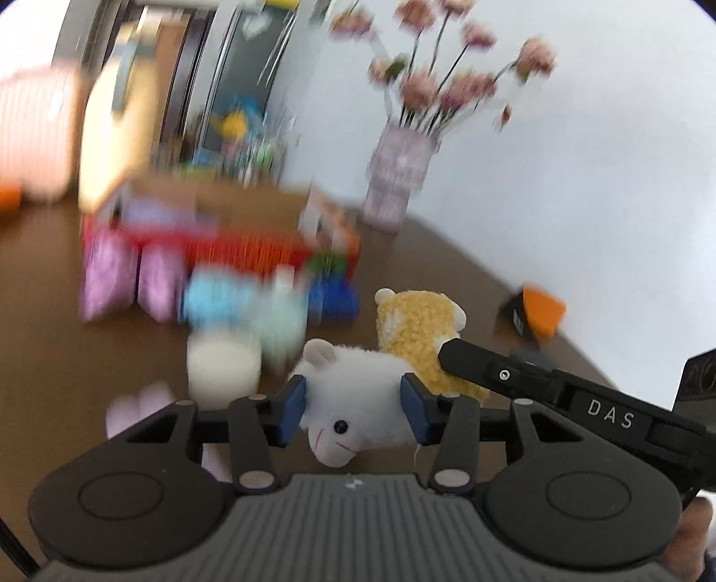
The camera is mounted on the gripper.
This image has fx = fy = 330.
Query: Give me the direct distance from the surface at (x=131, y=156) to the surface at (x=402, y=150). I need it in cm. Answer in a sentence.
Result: The distance of the surface at (x=131, y=156) from the surface at (x=402, y=150) is about 52.4 centimeters.
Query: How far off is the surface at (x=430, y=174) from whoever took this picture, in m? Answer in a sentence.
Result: The depth of the surface at (x=430, y=174) is 0.906 meters.
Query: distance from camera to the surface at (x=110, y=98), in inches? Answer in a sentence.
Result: Relative to the camera, the surface at (x=110, y=98) sits at a depth of 13.0 inches.
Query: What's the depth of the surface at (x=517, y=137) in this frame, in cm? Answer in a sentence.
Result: The distance from the camera to the surface at (x=517, y=137) is 64.2 centimeters.
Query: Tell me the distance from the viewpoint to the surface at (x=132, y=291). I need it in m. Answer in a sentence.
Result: From the lens, the surface at (x=132, y=291) is about 0.264 meters away.
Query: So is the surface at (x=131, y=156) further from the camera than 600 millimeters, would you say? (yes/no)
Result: no
